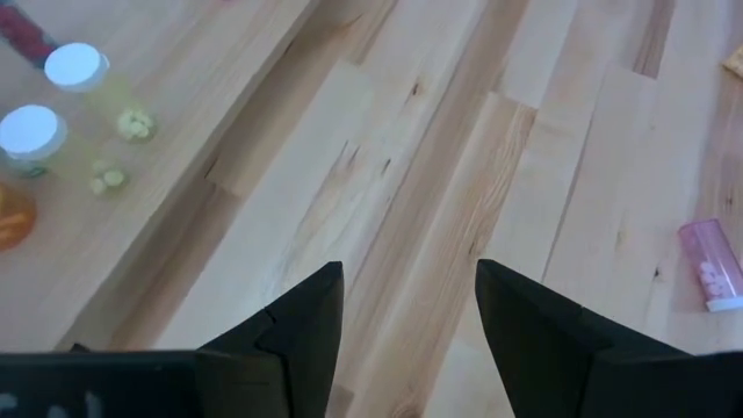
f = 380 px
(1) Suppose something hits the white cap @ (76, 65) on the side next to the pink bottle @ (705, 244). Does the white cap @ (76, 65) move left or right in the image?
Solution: left
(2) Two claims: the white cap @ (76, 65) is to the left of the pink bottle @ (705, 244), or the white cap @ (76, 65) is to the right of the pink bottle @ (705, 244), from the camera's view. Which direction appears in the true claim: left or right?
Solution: left
